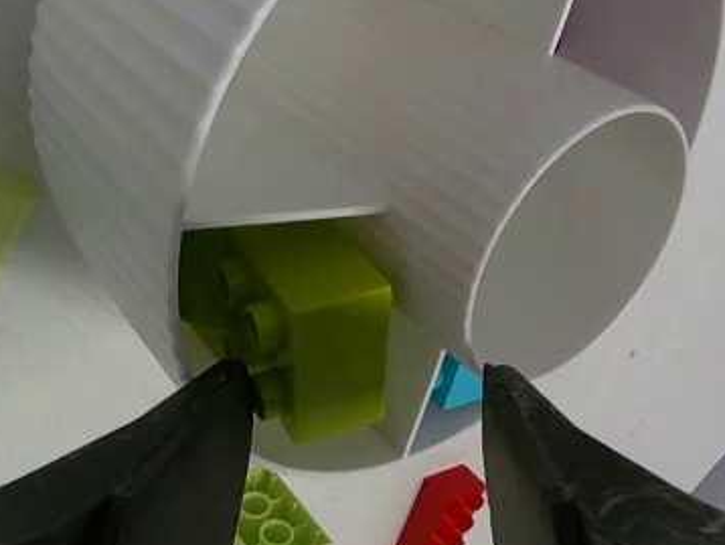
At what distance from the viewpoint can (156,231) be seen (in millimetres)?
127

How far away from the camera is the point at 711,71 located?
190mm

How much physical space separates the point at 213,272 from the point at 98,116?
0.034 meters

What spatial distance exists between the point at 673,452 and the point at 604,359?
0.258 meters

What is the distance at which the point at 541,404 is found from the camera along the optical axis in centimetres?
11.7

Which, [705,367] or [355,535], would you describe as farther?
[705,367]

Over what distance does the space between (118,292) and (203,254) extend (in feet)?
0.064

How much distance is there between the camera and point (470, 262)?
0.453 ft

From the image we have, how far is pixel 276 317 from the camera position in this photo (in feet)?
0.458

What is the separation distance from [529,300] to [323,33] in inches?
2.97

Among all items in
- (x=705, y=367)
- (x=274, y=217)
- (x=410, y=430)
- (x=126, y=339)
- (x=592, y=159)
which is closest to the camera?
(x=274, y=217)

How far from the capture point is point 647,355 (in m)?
0.528

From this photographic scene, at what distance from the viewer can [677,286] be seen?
50.1cm

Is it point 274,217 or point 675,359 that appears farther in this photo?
point 675,359

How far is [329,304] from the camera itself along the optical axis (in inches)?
5.43

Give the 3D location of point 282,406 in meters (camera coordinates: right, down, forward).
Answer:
(-0.015, 0.025, 0.149)

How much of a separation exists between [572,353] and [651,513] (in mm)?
101

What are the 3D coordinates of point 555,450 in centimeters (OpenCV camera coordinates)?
(2.4, 2.2, 9.7)

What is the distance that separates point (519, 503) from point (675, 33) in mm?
142

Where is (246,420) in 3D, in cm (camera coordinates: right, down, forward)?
(-2.1, 2.7, 14.8)

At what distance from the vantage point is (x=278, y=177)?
0.479 feet

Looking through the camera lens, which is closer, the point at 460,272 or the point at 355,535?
the point at 460,272

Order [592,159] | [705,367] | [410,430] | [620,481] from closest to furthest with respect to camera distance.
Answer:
1. [620,481]
2. [592,159]
3. [410,430]
4. [705,367]
